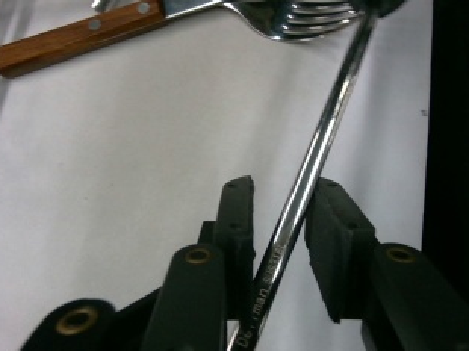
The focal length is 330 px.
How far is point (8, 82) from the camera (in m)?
0.182
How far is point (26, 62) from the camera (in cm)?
17.3
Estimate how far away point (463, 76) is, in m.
0.204
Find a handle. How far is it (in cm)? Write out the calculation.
Position in the image: (59, 44)
Edge pixels: (74, 23), (84, 53)
Size in the image = √((84 - 74)² + (53 - 23)²) = 32 px
True size ≈ 1.6 cm
Distance from the camera = focal length × true size / size in the image = 330 × 1.6 / 32 = 16.5 cm
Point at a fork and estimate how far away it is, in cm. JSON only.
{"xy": [286, 20], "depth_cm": 16.1}
